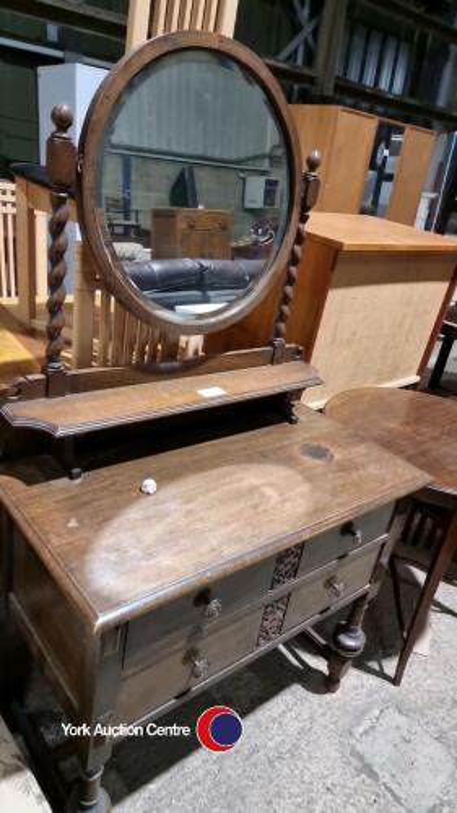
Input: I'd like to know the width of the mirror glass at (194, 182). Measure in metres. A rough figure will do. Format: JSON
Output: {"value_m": 0.4}
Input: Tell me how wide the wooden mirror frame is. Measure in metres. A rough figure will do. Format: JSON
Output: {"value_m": 0.5}
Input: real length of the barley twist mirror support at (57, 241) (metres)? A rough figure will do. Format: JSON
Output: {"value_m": 0.6}
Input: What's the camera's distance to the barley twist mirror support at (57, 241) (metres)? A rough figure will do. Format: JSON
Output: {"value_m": 1.4}
